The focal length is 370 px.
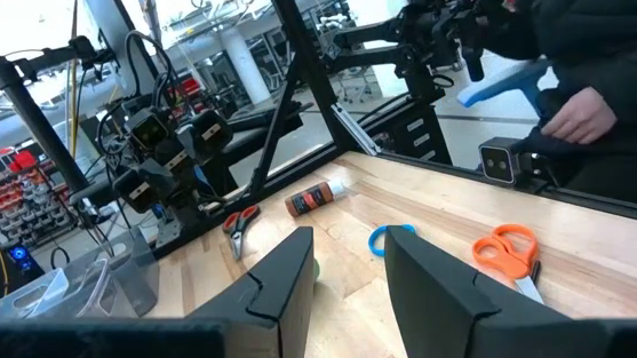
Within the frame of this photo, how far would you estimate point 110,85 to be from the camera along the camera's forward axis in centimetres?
108.3

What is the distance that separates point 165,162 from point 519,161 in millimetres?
470

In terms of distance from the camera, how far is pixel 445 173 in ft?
1.71

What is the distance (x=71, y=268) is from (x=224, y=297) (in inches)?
26.64

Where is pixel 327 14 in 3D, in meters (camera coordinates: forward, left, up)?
(3.981, -0.097, 1.782)

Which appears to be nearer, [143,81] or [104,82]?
[143,81]

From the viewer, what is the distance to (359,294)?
368 mm

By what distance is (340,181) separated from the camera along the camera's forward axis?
2.170 feet

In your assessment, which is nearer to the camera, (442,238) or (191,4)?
(442,238)

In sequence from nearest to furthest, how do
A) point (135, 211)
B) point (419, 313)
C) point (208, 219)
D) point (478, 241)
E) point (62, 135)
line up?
point (419, 313) < point (478, 241) < point (135, 211) < point (208, 219) < point (62, 135)

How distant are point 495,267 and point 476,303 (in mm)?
286

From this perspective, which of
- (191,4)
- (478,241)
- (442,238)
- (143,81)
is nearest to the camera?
(478,241)

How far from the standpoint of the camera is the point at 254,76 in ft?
13.75

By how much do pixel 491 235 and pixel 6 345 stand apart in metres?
0.37

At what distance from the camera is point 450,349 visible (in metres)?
0.07

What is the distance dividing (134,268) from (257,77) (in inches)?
154.57

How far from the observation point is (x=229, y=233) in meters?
0.66

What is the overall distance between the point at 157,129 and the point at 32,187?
4.89m

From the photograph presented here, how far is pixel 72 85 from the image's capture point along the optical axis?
1031 mm

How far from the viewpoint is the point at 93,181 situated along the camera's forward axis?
104.6 centimetres

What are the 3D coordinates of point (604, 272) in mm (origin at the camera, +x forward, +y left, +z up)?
(271, -210, -69)

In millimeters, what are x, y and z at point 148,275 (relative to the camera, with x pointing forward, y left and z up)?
(554, 256, -144)
